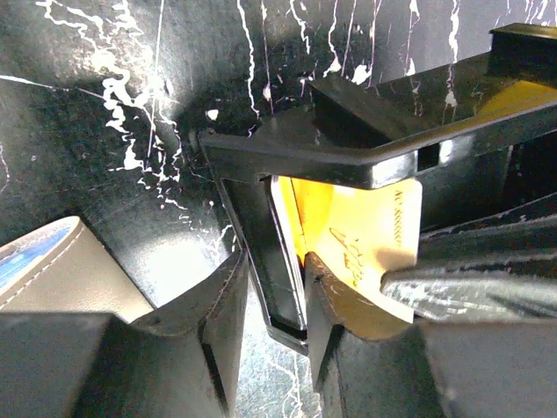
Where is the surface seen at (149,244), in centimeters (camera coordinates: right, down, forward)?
(-5.6, 1.5, 14.7)

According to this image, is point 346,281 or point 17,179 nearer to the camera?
point 17,179

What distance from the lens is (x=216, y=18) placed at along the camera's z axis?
0.126 m

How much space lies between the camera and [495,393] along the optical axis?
3.0 cm

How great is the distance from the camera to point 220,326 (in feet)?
0.257

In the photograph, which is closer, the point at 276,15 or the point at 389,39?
the point at 276,15

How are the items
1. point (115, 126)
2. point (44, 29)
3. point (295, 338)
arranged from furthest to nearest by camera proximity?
1. point (295, 338)
2. point (115, 126)
3. point (44, 29)

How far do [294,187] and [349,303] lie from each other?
5.5cm

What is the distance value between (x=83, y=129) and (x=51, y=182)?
21mm

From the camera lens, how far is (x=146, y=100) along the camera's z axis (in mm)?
124

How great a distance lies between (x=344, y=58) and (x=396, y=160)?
9.9 cm

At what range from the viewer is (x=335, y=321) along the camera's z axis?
0.074 meters

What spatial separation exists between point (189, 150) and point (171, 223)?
0.033 m

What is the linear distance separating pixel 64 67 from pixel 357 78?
0.129m

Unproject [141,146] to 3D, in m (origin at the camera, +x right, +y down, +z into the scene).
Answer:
(-0.052, -0.024, 0.129)

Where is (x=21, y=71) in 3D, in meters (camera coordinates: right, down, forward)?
(-0.076, -0.041, 0.101)

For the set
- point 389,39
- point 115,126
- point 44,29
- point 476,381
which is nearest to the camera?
point 476,381

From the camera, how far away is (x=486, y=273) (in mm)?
102

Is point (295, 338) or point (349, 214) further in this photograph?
point (295, 338)

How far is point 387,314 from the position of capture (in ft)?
0.259

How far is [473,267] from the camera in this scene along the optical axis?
4.19 inches

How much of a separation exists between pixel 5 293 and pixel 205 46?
104 millimetres

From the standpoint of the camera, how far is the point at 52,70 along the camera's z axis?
105 mm
